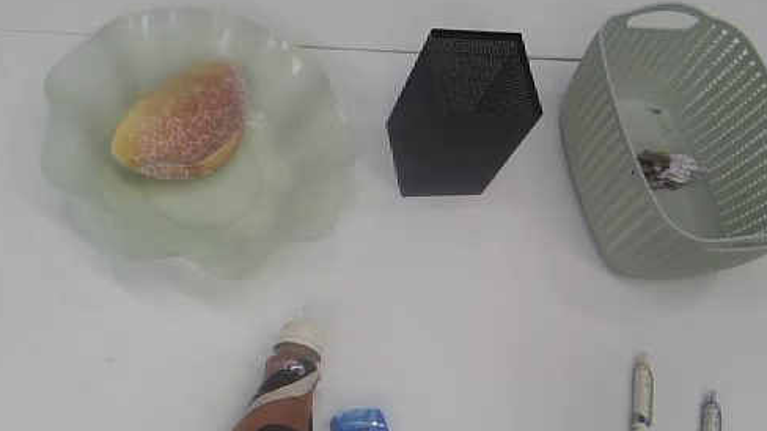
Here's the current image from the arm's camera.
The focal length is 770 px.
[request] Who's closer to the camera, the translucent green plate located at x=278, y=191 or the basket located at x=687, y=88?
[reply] translucent green plate
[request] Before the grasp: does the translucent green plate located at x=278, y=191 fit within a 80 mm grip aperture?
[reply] No.
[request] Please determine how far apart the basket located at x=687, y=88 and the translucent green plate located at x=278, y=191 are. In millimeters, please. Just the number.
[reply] 388
